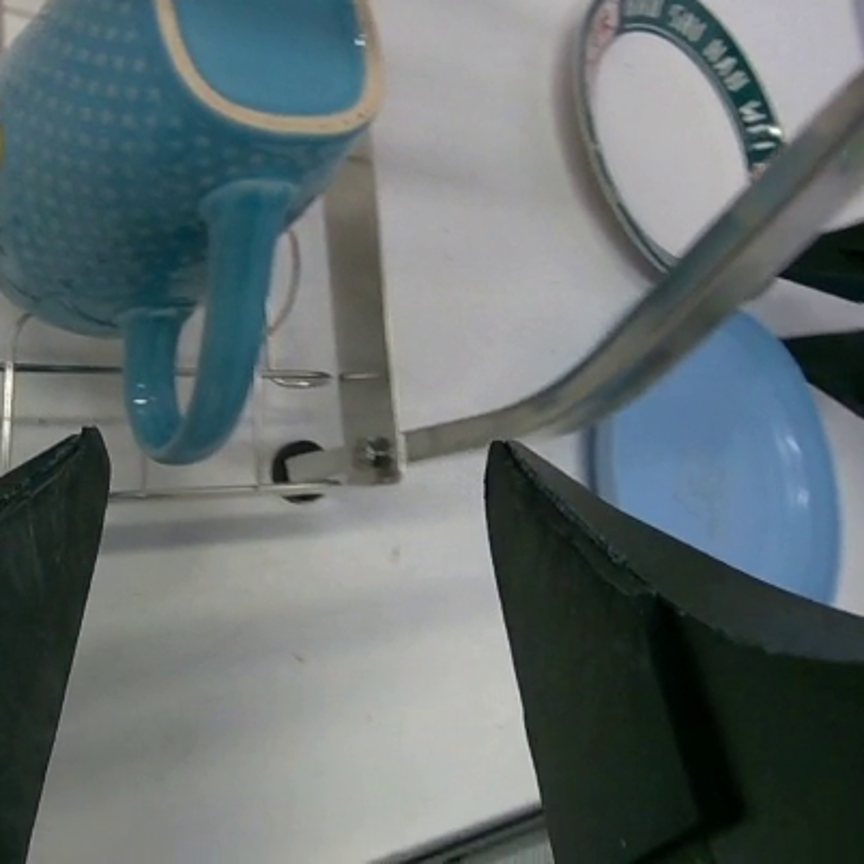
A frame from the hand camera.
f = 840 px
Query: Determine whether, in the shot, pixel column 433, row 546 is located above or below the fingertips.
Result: Below
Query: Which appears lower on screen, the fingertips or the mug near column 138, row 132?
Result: The fingertips
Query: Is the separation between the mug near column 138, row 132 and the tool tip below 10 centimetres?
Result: Yep
